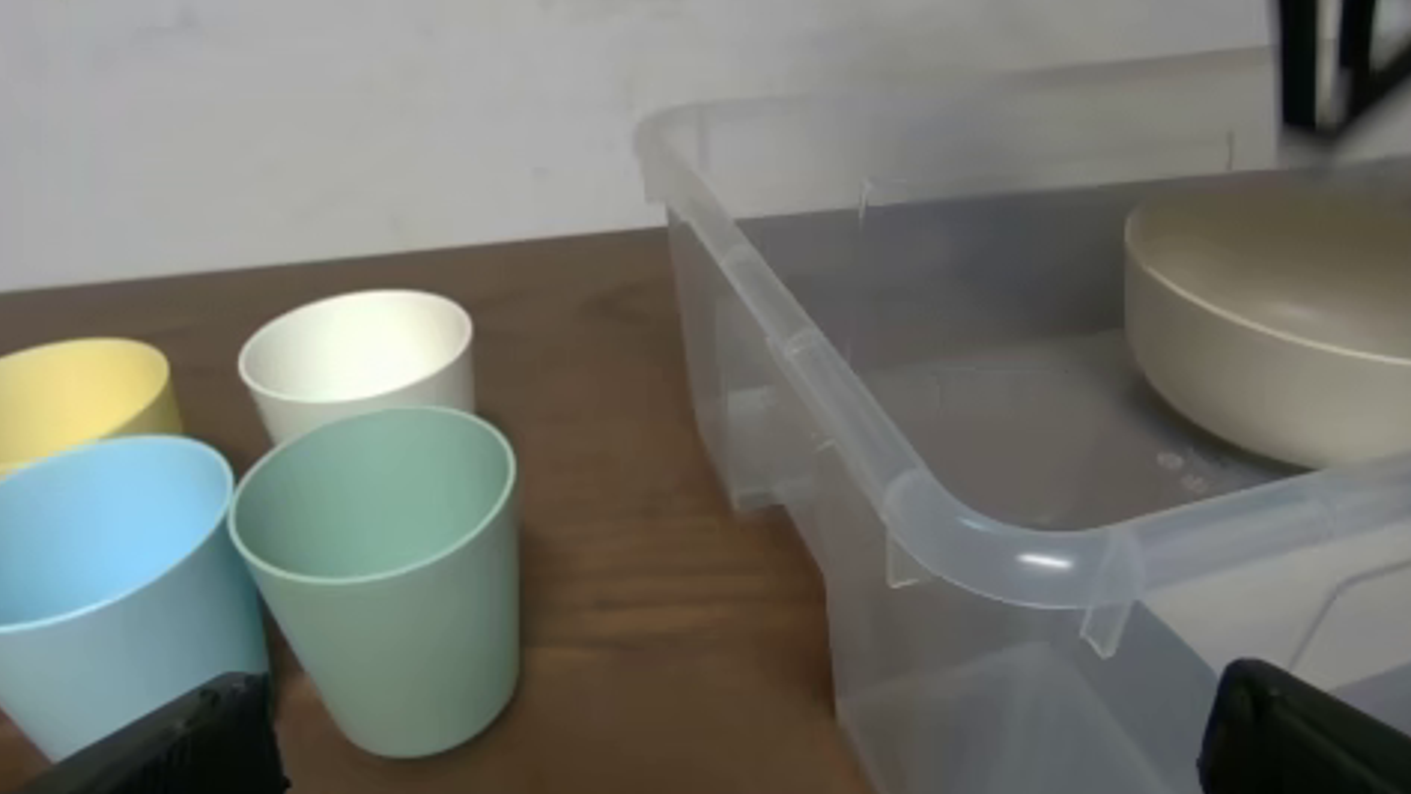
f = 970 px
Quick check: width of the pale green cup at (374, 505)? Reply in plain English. Width-wise, the pale green cup at (374, 505) comes in at 6.6 centimeters.
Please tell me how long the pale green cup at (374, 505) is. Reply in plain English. The physical length of the pale green cup at (374, 505) comes to roughly 10.1 centimeters.
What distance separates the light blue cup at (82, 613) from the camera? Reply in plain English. The light blue cup at (82, 613) appears at a camera distance of 23.0 centimeters.
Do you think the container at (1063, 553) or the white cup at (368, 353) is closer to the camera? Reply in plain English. Looking at the container at (1063, 553) and the white cup at (368, 353), what sits nearer the lens is the container.
